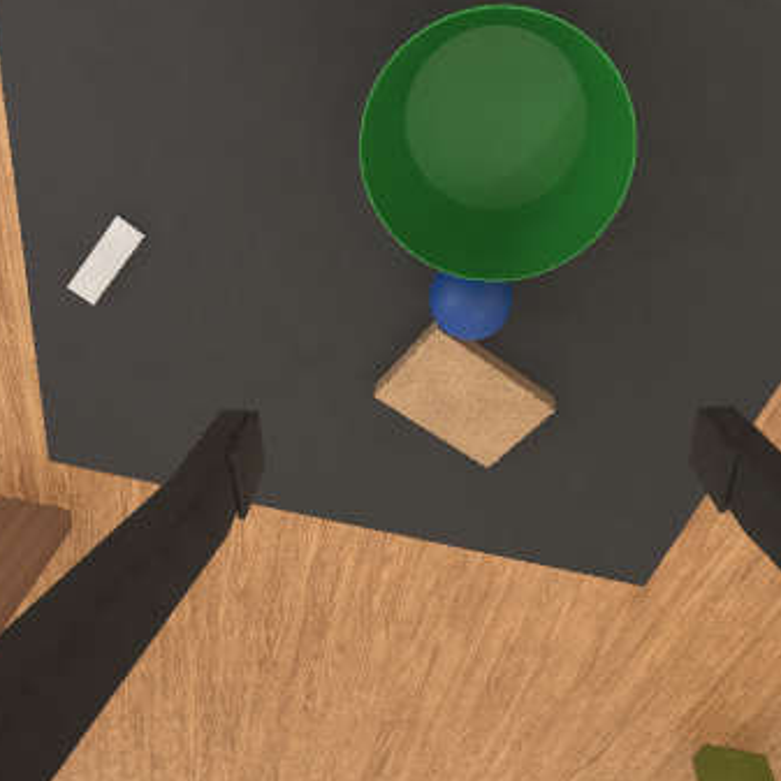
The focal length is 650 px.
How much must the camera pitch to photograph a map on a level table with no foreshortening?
38 deg
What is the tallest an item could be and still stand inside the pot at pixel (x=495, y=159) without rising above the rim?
2.8 inches
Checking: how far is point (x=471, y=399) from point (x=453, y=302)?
4.4 inches
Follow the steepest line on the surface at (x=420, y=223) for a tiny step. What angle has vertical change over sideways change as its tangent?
78 deg
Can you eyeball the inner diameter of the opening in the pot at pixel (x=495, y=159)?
5.7 inches
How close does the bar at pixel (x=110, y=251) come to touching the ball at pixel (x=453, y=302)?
8.1 inches
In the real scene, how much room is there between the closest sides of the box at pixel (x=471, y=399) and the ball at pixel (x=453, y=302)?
0.5 inches
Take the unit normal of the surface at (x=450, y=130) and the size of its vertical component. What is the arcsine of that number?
90 deg
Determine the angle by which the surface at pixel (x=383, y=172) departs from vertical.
11 deg
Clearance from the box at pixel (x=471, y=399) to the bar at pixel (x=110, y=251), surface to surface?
8.0 inches
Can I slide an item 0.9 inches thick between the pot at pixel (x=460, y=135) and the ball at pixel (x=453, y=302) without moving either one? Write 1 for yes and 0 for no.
0
